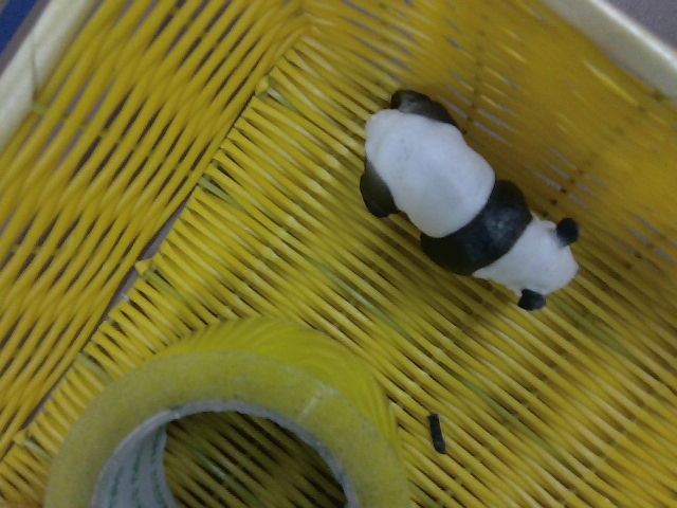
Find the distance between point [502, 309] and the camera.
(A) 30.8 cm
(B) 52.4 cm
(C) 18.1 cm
(C) 18.1 cm
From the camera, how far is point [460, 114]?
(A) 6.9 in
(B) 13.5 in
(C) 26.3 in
(A) 6.9 in
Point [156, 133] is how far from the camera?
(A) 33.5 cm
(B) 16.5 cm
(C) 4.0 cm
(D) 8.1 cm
(B) 16.5 cm
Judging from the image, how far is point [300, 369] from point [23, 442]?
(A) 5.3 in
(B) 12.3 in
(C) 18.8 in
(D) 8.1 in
(A) 5.3 in
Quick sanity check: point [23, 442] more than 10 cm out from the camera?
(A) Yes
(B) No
(A) Yes
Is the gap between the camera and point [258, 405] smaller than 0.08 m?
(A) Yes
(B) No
(B) No
